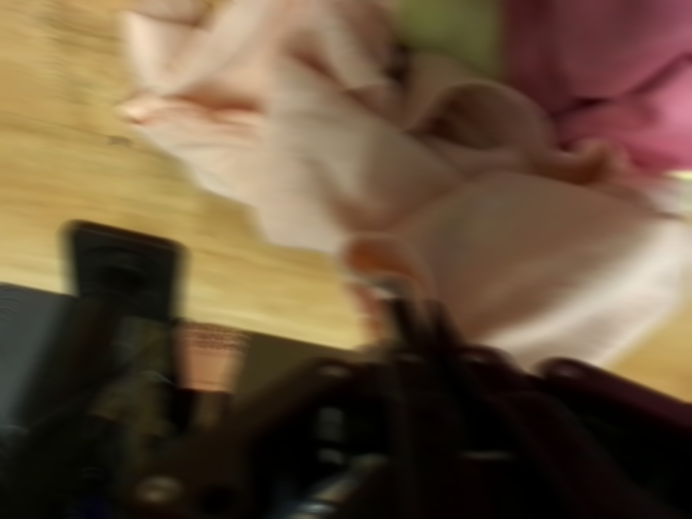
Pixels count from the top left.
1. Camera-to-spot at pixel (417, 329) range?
Roughly 14.5 cm.
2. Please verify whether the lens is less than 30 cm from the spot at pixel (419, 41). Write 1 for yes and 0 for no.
1
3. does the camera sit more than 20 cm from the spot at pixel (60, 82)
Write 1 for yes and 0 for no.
1
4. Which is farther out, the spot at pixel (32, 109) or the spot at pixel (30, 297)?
the spot at pixel (30, 297)
